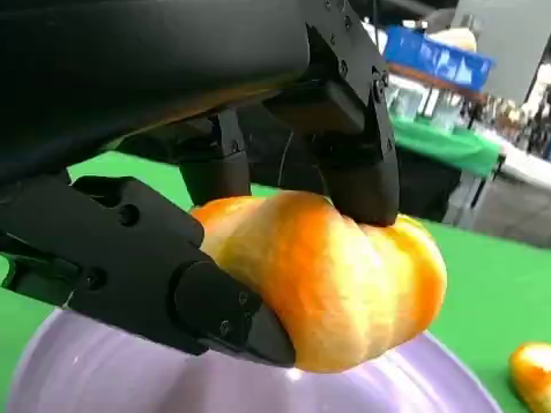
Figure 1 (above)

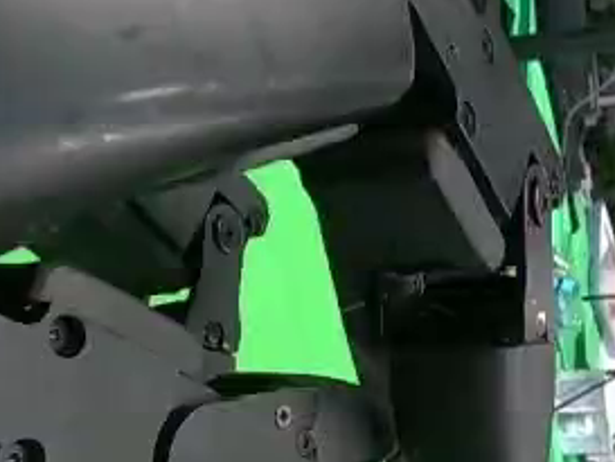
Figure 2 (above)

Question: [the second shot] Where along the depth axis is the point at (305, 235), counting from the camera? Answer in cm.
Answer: about 55.8 cm

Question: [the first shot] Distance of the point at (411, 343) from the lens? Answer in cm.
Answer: about 23.9 cm

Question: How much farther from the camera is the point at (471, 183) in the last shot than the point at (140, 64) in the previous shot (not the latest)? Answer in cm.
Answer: 6.8 cm

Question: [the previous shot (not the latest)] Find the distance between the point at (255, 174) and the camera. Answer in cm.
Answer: about 89.0 cm

